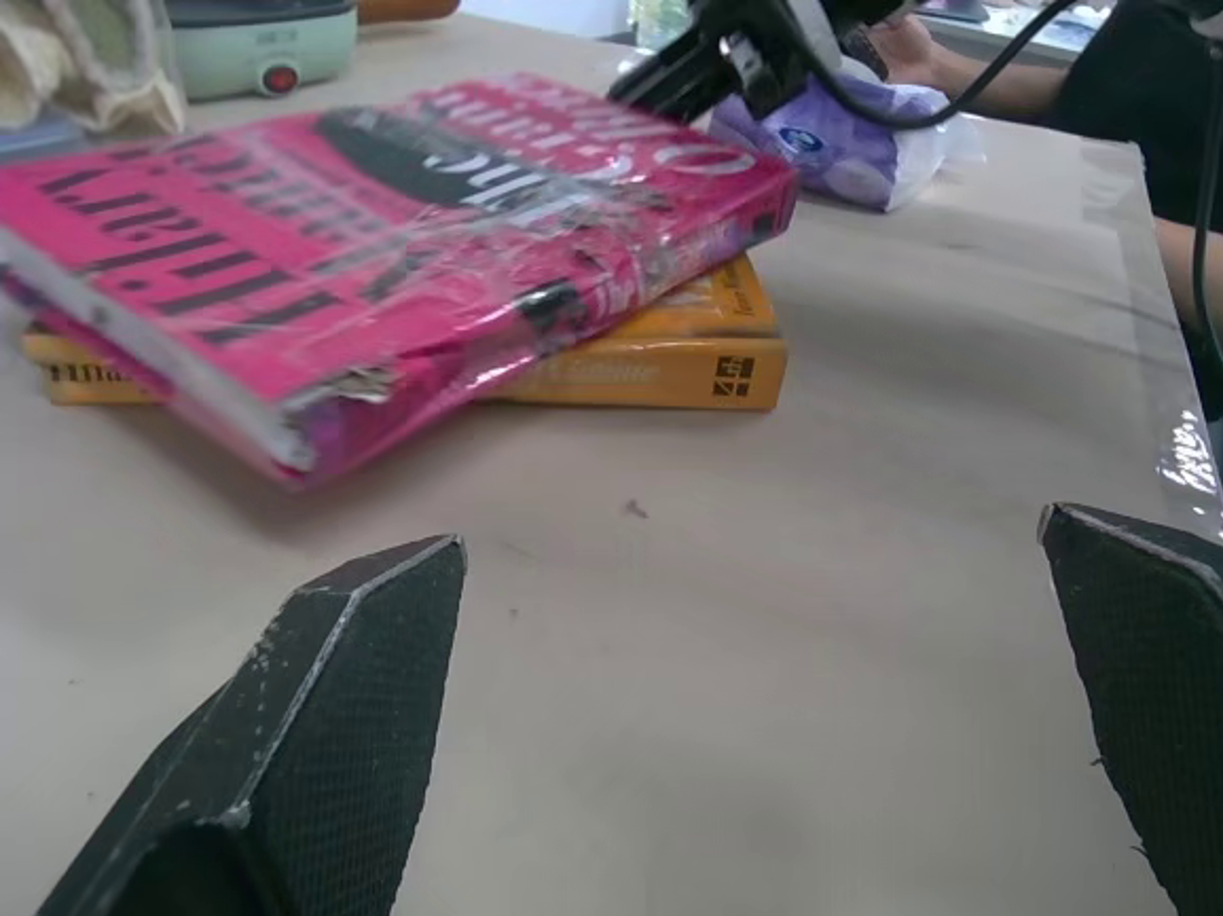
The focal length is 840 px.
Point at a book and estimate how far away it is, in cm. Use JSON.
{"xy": [318, 280], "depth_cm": 21.8}
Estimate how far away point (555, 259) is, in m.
0.241
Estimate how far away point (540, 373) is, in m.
0.247
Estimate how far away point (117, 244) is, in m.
0.222
